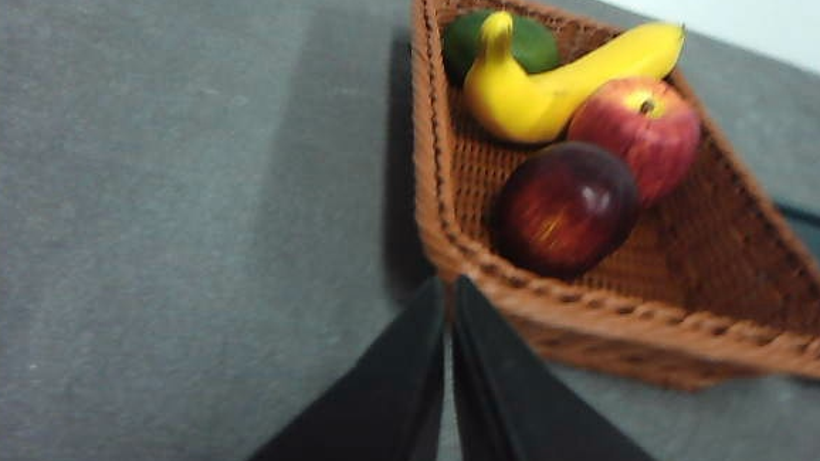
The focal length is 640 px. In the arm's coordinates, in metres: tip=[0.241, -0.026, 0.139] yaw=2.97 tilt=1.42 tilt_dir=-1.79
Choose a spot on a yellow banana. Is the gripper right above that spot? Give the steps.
Yellow banana: at (551, 91)
Where the gripper would land: below the image
Error right in the image ≈ 0.079 m
Error up in the image ≈ 0.250 m
Image right, in the arm's axes = (cos(yaw), sin(yaw)) = (cos(2.97), sin(2.97)) = (-0.985, 0.171)
Image up, in the arm's axes = (-sin(yaw), cos(yaw)) = (-0.171, -0.985)
Move = error right × image right + error up × image up = 0.079 × (-0.985, 0.171) + 0.250 × (-0.171, -0.985) = (-0.121, -0.233) m
New position = tip + move = (0.241, -0.026) + (-0.121, -0.233) = (0.120, -0.259) m
Distance to move = √((-0.121)² + (-0.233)²) = 0.263 m
Lined up (within 0.02 m)? 0.263 ≥ 0.02, so no
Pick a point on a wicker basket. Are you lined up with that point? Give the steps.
Wicker basket: at (693, 331)
Where the gripper would land: below the image
Error right in the image ≈ 0.122 m
Error up in the image ≈ 0.090 m
Image right, in the arm's axes = (cos(yaw), sin(yaw)) = (cos(2.97), sin(2.97)) = (-0.985, 0.171)
Image up, in the arm's axes = (-sin(yaw), cos(yaw)) = (-0.171, -0.985)
Move = error right × image right + error up × image up = 0.122 × (-0.985, 0.171) + 0.090 × (-0.171, -0.985) = (-0.136, -0.068) m
New position = tip + move = (0.241, -0.026) + (-0.136, -0.068) = (0.105, -0.094) m
Distance to move = √((-0.136)² + (-0.068)²) = 0.152 m
Lined up (within 0.02 m)? 0.152 ≥ 0.02, so no
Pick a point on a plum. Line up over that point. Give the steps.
Plum: at (562, 206)
Where the gripper would land: below the image
Error right in the image ≈ 0.074 m
Error up in the image ≈ 0.144 m
Image right, in the arm's axes = (cos(yaw), sin(yaw)) = (cos(2.97), sin(2.97)) = (-0.985, 0.171)
Image up, in the arm's axes = (-sin(yaw), cos(yaw)) = (-0.171, -0.985)
Move = error right × image right + error up × image up = 0.074 × (-0.985, 0.171) + 0.144 × (-0.171, -0.985) = (-0.098, -0.129) m
New position = tip + move = (0.241, -0.026) + (-0.098, -0.129) = (0.143, -0.155) m
Distance to move = √((-0.098)² + (-0.129)²) = 0.162 m
Lined up before the move (within 0.02 m)? 0.162 ≥ 0.02, so no
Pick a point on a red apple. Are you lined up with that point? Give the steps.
Red apple: at (641, 134)
Where the gripper would land: below the image
Error right in the image ≈ 0.122 m
Error up in the image ≈ 0.206 m
Image right, in the arm's axes = (cos(yaw), sin(yaw)) = (cos(2.97), sin(2.97)) = (-0.985, 0.171)
Image up, in the arm's axes = (-sin(yaw), cos(yaw)) = (-0.171, -0.985)
Move = error right × image right + error up × image up = 0.122 × (-0.985, 0.171) + 0.206 × (-0.171, -0.985) = (-0.155, -0.182) m
New position = tip + move = (0.241, -0.026) + (-0.155, -0.182) = (0.086, -0.208) m
Distance to move = √((-0.155)² + (-0.182)²) = 0.239 m
Lined up (within 0.02 m)? 0.239 ≥ 0.02, so no
